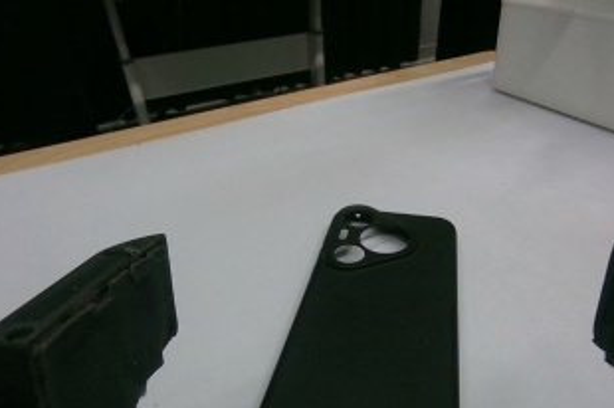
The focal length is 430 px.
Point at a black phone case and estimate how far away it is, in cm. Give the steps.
Pixel: (371, 335)
Edge pixels: (288, 339), (456, 339)
Apparent size = 456 - 288 = 168 px
Physical size: about 7.6 cm
Distance = focal length * physical size / apparent size = 430 * 7.6 / 168 = 19.5 cm
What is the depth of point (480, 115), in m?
0.436
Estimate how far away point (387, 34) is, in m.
2.458
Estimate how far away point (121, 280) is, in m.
0.073
